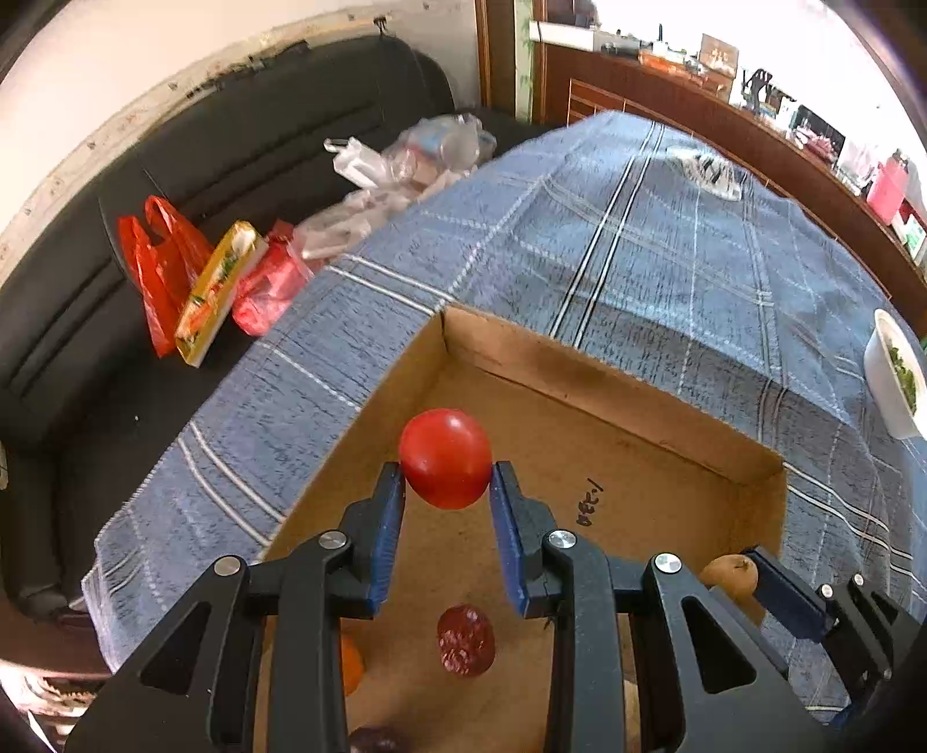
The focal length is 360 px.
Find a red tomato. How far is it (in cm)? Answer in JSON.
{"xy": [445, 459], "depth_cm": 10.7}
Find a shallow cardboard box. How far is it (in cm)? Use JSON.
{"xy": [677, 482], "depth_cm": 15.1}
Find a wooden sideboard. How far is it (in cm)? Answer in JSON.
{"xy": [577, 84], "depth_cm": 67.2}
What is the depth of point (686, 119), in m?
0.485
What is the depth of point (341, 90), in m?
0.695
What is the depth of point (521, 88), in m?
0.947
